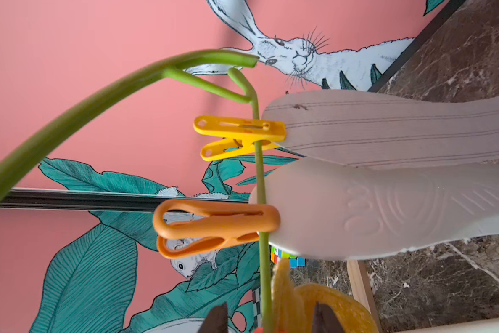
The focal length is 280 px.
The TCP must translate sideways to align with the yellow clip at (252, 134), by eight millimetres to the left.
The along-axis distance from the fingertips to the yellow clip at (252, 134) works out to fifty-seven millimetres.
